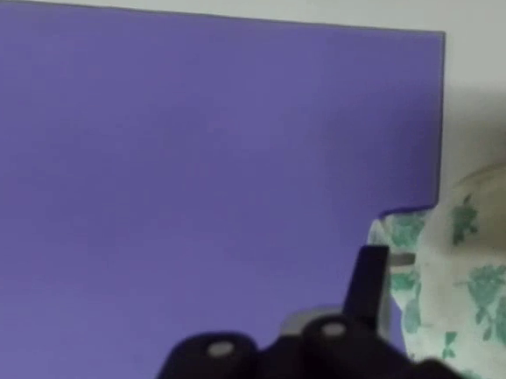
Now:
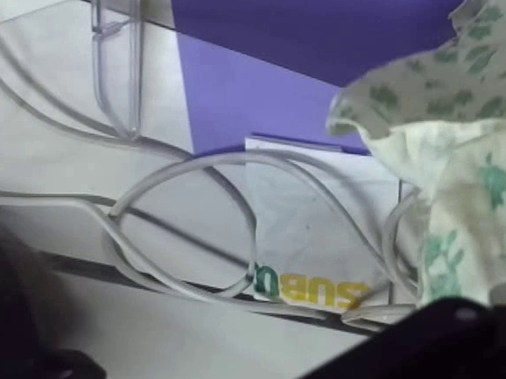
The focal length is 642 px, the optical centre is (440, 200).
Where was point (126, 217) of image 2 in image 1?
out of view
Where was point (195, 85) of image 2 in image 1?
out of view
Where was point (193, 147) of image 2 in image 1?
out of view
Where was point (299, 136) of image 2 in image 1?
out of view
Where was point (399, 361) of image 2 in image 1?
on the gripper
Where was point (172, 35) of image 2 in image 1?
out of view
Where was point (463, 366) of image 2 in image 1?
on the gripper
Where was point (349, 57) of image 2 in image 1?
out of view
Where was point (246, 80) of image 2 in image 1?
out of view
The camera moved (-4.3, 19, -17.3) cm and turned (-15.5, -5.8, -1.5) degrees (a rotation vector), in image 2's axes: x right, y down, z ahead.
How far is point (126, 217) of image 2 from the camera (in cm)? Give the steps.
In image 1: out of view, so can't triangulate
Estimated depth ≈ 56.1 cm
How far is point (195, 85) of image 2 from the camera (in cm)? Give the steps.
In image 1: out of view, so can't triangulate
Estimated depth ≈ 50.0 cm
